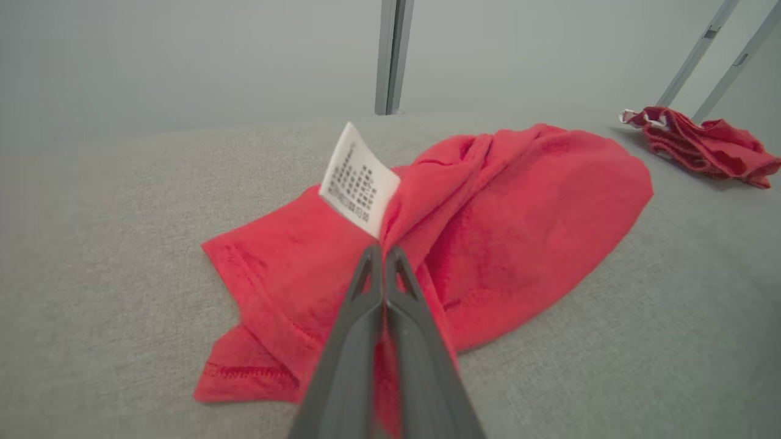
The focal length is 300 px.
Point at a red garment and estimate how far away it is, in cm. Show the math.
Position in the image: (714, 148)
Edge pixels: (691, 169), (708, 120)
Span in the image = sqrt((708 - 691)**2 + (169 - 120)**2) = 52 px
Actual span ~ 6.3 cm
Distance from the camera = focal length * actual span / span in the image = 300 * 6.3 / 52 = 36.3 cm
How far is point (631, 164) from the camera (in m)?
0.225
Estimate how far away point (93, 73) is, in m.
0.475
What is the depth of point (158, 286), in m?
0.182
